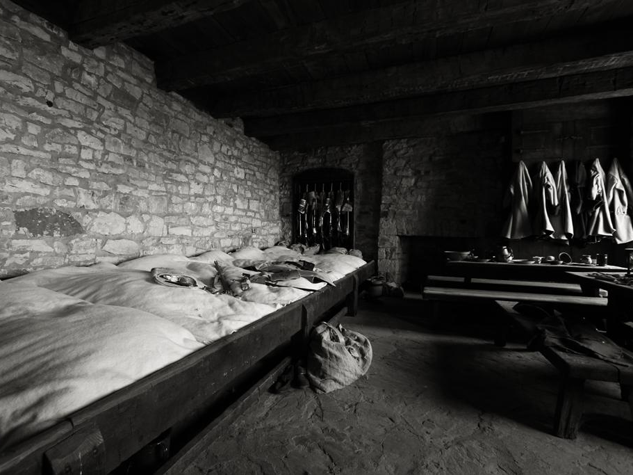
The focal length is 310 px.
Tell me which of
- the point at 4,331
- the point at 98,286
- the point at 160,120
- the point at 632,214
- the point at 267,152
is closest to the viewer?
the point at 4,331

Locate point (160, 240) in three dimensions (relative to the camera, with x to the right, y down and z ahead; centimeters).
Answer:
(-192, 4, 377)

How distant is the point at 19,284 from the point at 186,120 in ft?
9.83

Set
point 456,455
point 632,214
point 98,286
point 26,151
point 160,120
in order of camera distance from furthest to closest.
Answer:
point 632,214, point 160,120, point 26,151, point 98,286, point 456,455

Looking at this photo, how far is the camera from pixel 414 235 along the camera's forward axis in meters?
5.99

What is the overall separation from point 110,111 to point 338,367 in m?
3.32

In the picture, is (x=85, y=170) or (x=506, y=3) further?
(x=85, y=170)

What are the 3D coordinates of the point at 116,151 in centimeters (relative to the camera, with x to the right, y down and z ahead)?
(-211, -91, 319)

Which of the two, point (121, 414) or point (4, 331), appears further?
point (4, 331)

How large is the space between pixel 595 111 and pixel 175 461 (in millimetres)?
6396

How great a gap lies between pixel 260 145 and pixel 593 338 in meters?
5.54

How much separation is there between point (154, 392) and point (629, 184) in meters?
6.10

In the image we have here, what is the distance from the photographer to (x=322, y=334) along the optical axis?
8.39 feet

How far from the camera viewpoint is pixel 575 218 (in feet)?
15.8

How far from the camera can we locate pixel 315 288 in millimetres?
2872

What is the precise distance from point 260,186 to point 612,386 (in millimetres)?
5447

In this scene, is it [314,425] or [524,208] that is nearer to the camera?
[314,425]

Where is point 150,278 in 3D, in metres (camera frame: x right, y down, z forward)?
(-1.24, 0.31, 2.28)

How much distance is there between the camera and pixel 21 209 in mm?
2430

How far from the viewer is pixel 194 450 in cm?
146

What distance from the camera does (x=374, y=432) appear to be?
1.89 m

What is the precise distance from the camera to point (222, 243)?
499cm

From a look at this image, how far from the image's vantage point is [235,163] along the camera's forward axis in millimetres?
5347
